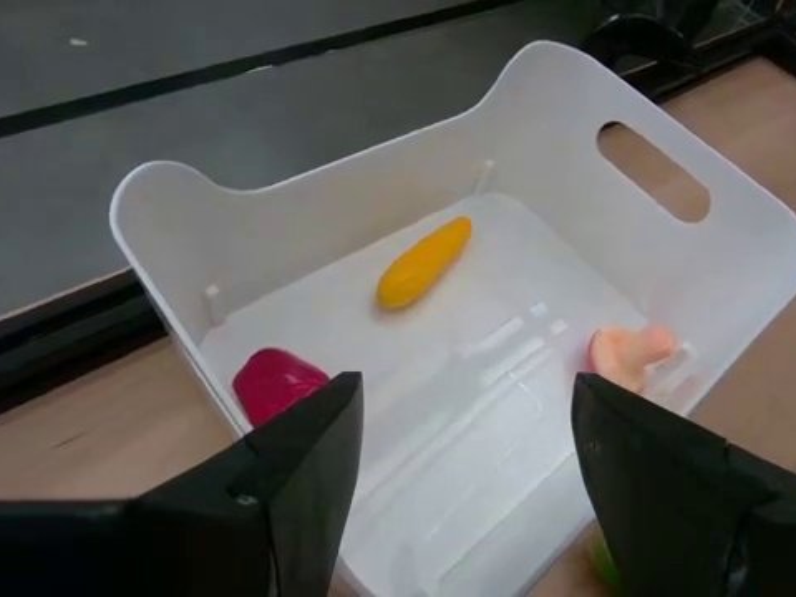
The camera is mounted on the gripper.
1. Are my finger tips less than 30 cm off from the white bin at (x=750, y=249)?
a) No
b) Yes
b) Yes
